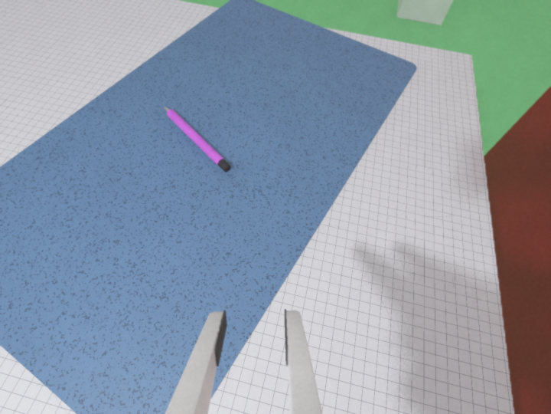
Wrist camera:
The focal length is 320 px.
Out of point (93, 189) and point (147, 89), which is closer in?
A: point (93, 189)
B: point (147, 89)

A

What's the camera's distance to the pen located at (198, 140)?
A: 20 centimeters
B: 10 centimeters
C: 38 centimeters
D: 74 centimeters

C

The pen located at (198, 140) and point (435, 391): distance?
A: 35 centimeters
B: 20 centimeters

A

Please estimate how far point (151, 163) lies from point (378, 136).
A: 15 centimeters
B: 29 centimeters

B

